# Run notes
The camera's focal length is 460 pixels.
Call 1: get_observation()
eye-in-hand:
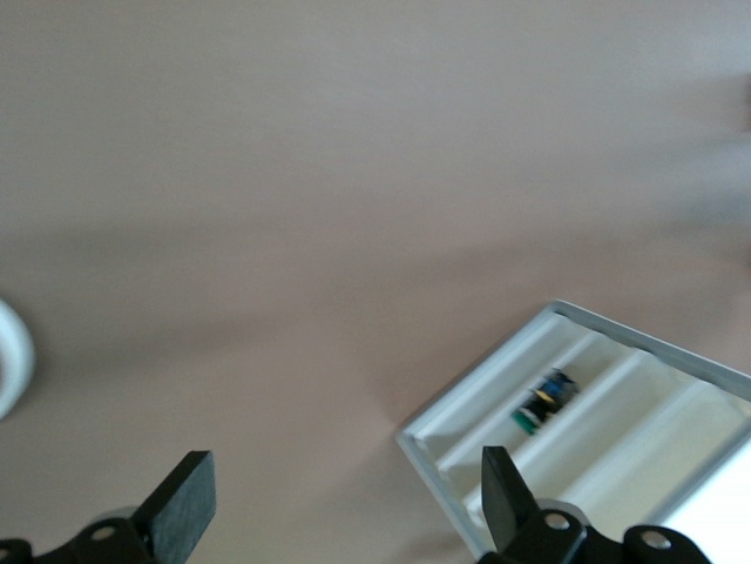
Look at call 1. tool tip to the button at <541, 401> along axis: 34.4 centimetres.
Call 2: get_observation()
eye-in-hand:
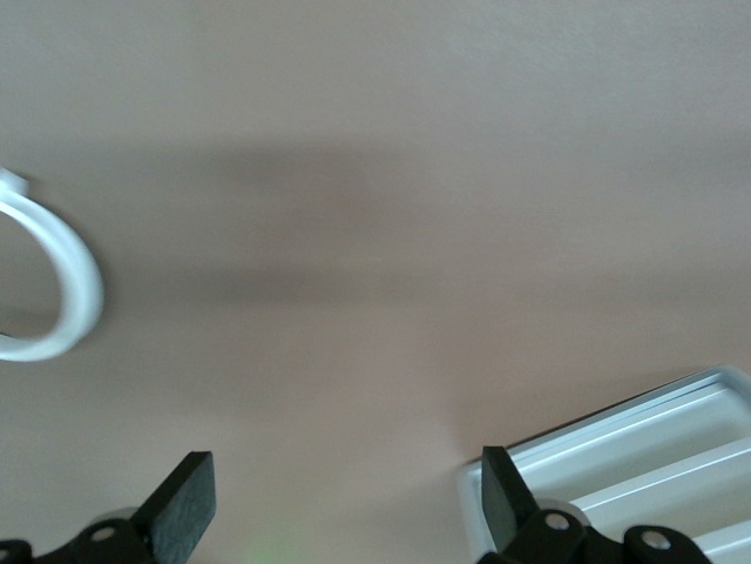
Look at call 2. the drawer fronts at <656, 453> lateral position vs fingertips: 26.9 centimetres to the right.
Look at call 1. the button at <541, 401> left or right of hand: Right.
